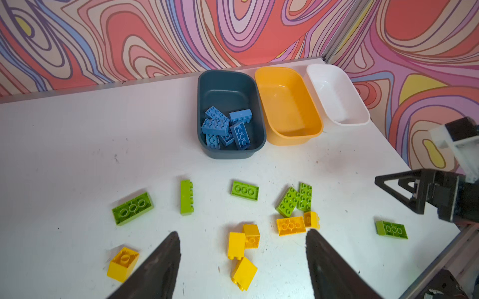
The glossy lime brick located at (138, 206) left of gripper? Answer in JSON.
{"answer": true}
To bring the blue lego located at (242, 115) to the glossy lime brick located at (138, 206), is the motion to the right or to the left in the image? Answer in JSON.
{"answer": "left"}
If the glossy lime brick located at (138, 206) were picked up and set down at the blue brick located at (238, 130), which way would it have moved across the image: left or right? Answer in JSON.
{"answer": "right"}
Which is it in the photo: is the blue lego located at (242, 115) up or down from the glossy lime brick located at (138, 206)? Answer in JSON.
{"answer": "up"}
